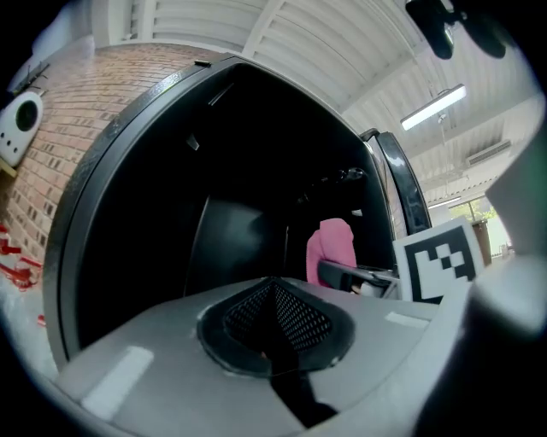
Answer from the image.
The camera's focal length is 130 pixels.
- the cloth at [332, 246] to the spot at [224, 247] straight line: 277 millimetres
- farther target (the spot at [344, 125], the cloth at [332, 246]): The spot at [344, 125]
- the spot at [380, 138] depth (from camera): 223 millimetres
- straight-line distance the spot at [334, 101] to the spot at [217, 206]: 2051 millimetres
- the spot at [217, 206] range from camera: 359 millimetres
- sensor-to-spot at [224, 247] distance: 340 millimetres
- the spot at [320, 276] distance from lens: 176 millimetres
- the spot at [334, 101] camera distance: 1310 millimetres
